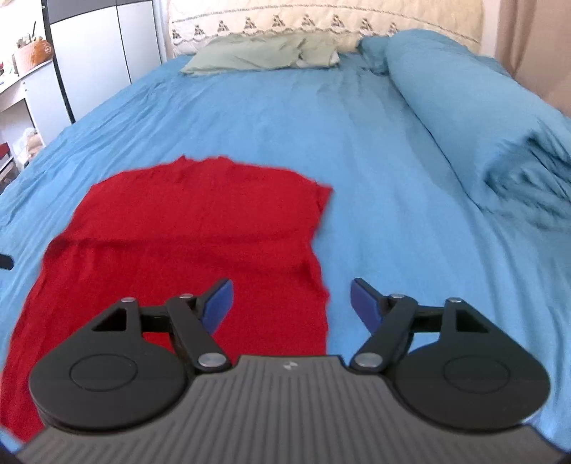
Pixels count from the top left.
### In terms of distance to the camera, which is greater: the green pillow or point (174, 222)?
the green pillow

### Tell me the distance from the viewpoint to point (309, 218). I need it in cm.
~33.3 centimetres

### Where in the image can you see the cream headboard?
(324, 23)

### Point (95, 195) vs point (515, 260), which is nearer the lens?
point (515, 260)

